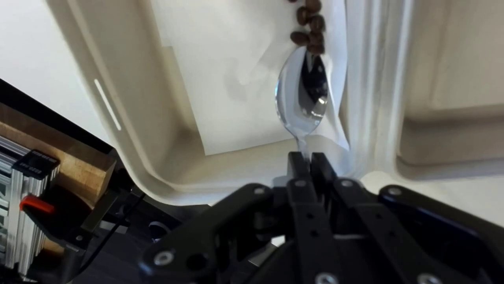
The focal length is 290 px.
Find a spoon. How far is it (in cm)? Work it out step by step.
Position in the image: (301, 105)
Endpoints: (276, 94), (326, 105)
Size in the image = √((326 - 276)² + (105 - 94)²) = 51 px
Actual size ≈ 3.2 cm
Distance = focal length × actual size / size in the image = 290 × 3.2 / 51 = 18.2 cm
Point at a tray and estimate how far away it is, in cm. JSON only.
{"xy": [224, 163], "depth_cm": 22.3}
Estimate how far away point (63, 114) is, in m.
0.235
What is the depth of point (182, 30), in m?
0.186
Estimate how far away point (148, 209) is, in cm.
163.5
